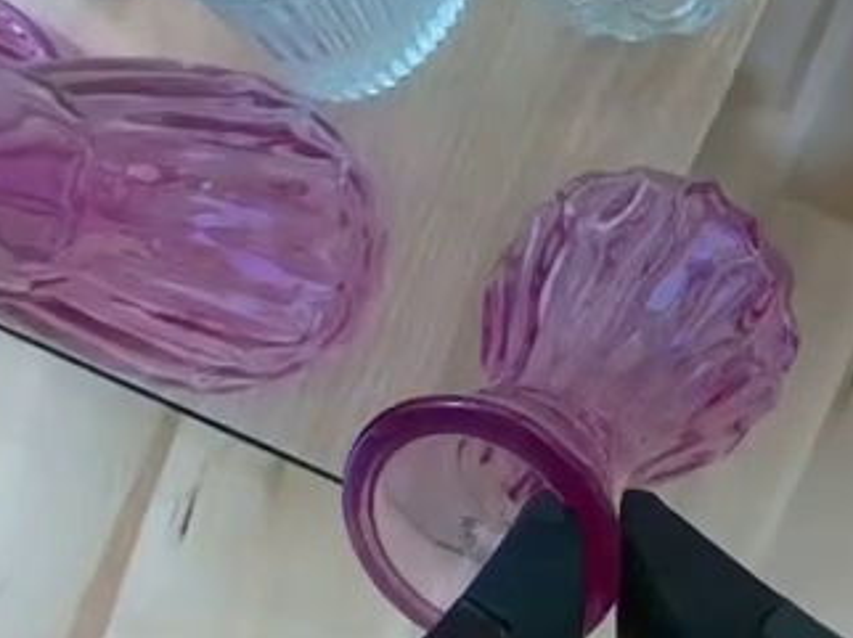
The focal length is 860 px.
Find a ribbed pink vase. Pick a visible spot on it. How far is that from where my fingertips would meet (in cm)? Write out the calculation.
Where the fingertips would meet: pixel (607, 532), depth ≈ 11.0 cm
Ribbed pink vase: pixel (637, 311), depth ≈ 13.8 cm
Ahead = object depth - fingertip depth = 13.8 - 11.0 = 2.8 cm
Right of the fingertips ≈ 0.8 cm
Down from the fingertips ≈ -3.1 cm
Total distance = sqrt(ahead^2 + right^2 + down^2) = sqrt(2.8^2 + 0.8^2 + (-3.1)^2) = 4.3 cm
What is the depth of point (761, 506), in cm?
25.7
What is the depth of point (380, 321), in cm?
20.9
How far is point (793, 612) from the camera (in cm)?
7.2
